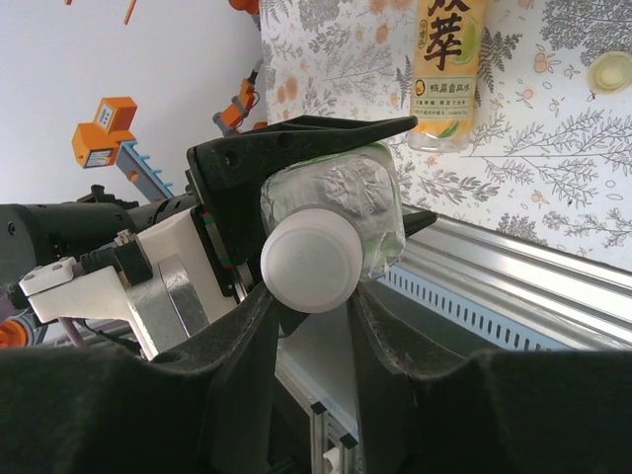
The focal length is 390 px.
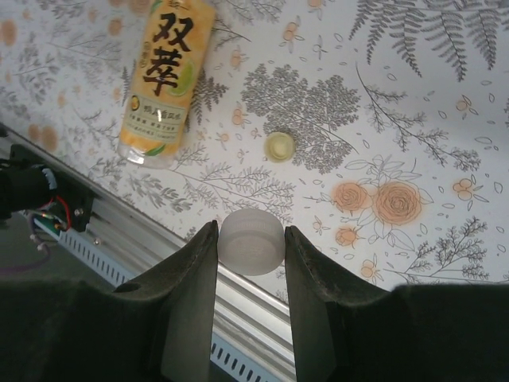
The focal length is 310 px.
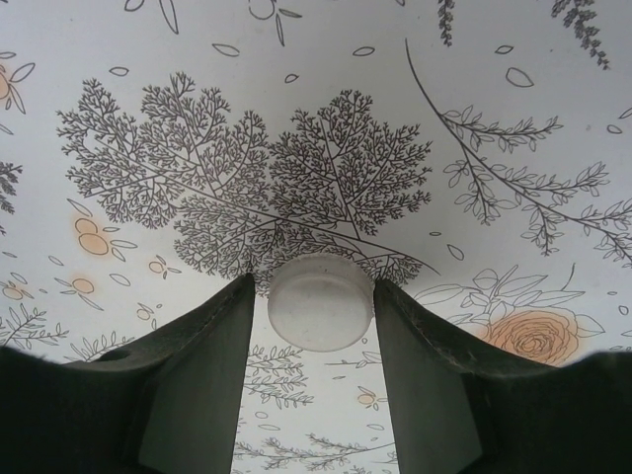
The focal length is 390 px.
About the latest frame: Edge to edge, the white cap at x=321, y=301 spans 1.5 inches.
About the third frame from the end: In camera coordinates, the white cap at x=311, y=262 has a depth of 4.7 inches.
